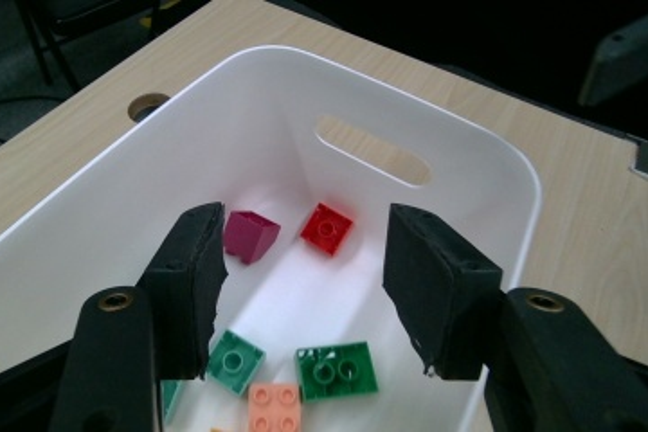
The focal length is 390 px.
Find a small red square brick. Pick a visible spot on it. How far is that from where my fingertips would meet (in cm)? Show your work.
Where the fingertips would meet: at (306, 242), depth ≈ 11.4 cm
Small red square brick: at (326, 227), depth ≈ 30.7 cm
Forward = object depth - fingertip depth = 30.7 - 11.4 = 19.3 cm
Right of the fingertips ≈ 3.2 cm
Down from the fingertips ≈ 0.2 cm
Total distance = √(forward² + right² + down²) = √(19.3² + 3.2² + 0.2²) = 19.6 cm
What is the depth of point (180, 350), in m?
0.076
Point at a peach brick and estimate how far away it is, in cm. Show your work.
Position in the image: (274, 407)
Opposite edges: (249, 407), (301, 407)
Span in the image = 301 - 249 = 52 px
Real span ≈ 3.2 cm
Distance = focal length · real span / span in the image = 390 · 3.2 / 52 = 24.0 cm
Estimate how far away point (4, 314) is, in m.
0.176
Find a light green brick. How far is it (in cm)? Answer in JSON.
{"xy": [236, 360], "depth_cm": 25.4}
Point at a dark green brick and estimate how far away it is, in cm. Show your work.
Position in the image: (335, 369)
Opposite edges: (301, 375), (370, 366)
Span in the image = √((370 - 301)² + (375 - 366)²) = 70 px
Real span ≈ 4.6 cm
Distance = focal length · real span / span in the image = 390 · 4.6 / 70 = 25.6 cm
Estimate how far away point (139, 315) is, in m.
0.065
